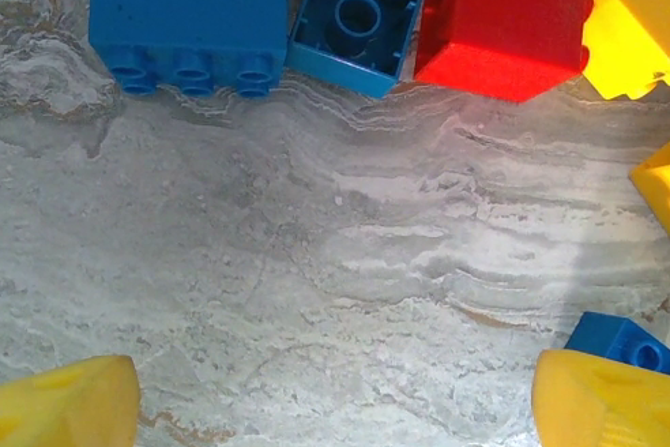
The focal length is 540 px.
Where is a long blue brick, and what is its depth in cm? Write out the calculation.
Position in the image: (189, 29)
Edge pixels: (89, 29), (288, 38)
Size in the image = sqrt((288 - 89)^2 + (38 - 29)^2) = 199 px
True size ≈ 4.8 cm
Distance from the camera = focal length * true size / size in the image = 540 * 4.8 / 199 = 13.0 cm
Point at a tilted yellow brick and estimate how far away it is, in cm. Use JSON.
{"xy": [652, 7], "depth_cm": 15.3}
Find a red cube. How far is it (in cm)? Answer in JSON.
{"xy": [503, 18], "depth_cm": 14.5}
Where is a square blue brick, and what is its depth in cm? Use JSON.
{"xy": [356, 18], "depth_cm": 15.4}
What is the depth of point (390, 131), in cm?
16.9
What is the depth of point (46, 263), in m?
0.148
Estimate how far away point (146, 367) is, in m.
0.149
